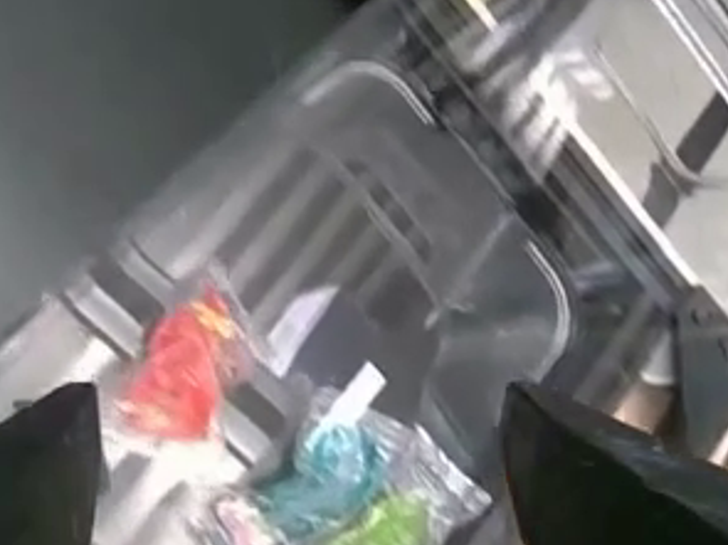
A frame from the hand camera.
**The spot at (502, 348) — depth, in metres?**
Around 0.318 metres.

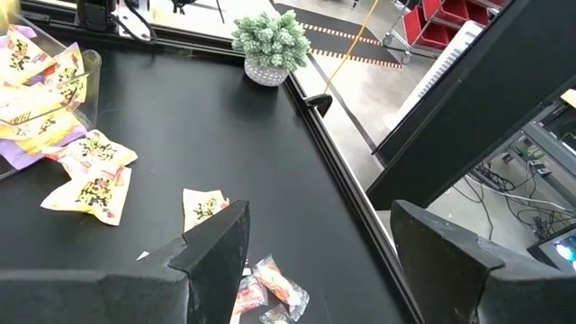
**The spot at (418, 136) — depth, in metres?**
Around 1.258 metres.

